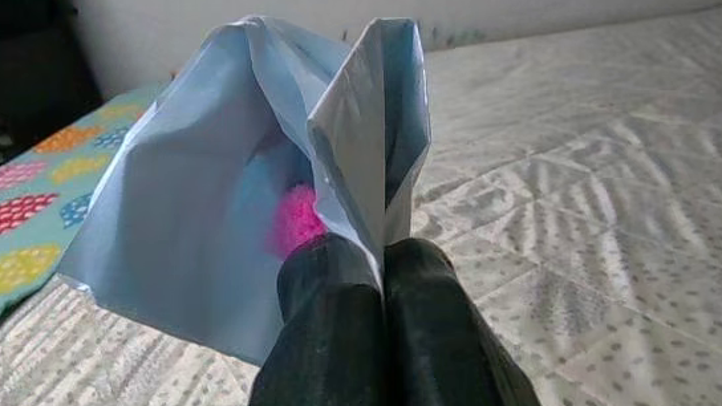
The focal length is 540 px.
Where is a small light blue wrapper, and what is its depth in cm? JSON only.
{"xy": [234, 212], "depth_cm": 12.0}
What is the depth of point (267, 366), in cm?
6.9
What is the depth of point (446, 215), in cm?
62.2
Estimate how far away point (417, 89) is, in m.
0.12
